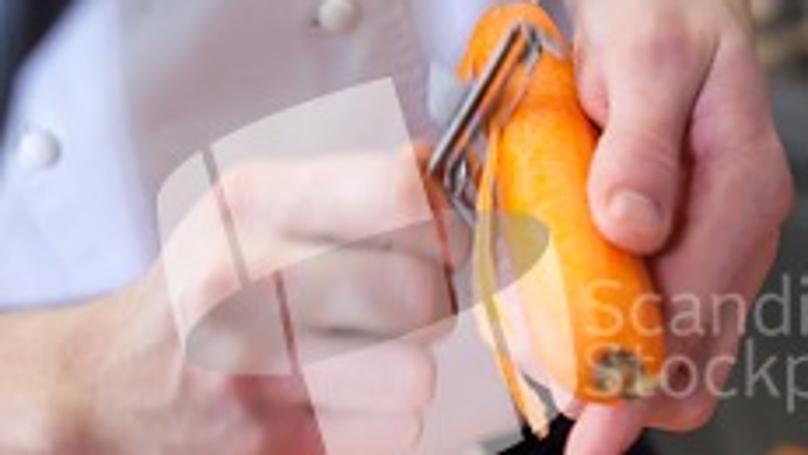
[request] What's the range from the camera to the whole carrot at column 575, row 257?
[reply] About 103.1 cm.
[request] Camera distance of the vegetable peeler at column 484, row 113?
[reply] Around 105.3 cm.
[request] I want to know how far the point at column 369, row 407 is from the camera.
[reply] It's roughly 105.1 cm from the lens.
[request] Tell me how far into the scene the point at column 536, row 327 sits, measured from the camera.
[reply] Depth: 103.4 cm.
